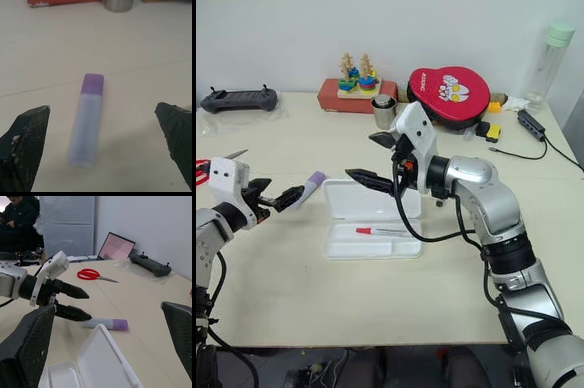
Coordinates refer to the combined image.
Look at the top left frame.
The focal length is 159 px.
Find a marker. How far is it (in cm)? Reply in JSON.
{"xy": [87, 120], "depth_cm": 18.5}
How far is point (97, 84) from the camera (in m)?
0.209
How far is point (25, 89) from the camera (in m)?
0.231
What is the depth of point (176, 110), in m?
0.084
